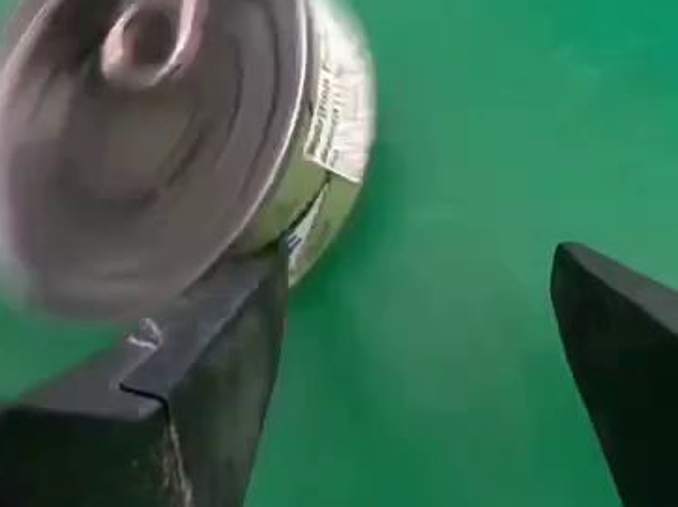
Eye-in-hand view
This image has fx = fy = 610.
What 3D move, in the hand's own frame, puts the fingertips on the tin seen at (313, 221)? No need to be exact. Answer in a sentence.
It's 23 mm to the left, 6 mm up and 12 mm forward.
